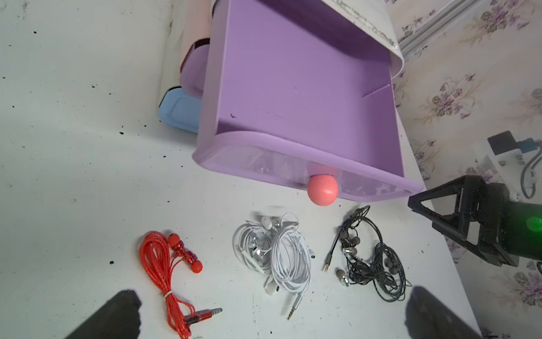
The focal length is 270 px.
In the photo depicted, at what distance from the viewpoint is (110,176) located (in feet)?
0.938

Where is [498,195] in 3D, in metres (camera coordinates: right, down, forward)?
(0.255, 0.026, 0.309)

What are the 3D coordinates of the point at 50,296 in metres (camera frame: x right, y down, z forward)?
(-0.178, 0.095, 0.233)

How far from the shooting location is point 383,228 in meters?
0.536

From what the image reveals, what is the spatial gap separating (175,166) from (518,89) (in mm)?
785

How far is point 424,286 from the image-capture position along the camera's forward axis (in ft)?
1.790

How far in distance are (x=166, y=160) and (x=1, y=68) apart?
17.3 centimetres

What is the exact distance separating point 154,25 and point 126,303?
39.6 cm

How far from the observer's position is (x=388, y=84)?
11.50 inches

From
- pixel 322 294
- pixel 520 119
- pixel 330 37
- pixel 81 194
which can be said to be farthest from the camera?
pixel 520 119

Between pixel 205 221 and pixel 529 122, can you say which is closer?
pixel 205 221

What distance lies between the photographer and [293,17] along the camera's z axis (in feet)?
0.931

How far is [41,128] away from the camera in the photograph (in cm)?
26.5

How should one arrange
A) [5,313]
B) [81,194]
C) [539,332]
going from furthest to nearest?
[539,332] > [81,194] > [5,313]

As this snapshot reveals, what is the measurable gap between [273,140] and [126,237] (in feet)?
0.668

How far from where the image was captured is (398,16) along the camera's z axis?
76.0cm

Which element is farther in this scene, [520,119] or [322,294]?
[520,119]

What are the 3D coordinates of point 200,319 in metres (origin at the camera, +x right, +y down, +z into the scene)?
(-0.070, 0.139, 0.288)

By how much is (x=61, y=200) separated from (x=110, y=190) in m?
0.040

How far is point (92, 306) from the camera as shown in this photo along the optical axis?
0.246 meters

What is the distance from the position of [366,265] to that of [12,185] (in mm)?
459

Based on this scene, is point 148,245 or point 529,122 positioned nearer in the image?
point 148,245

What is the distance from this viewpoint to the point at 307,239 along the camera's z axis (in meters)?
0.414
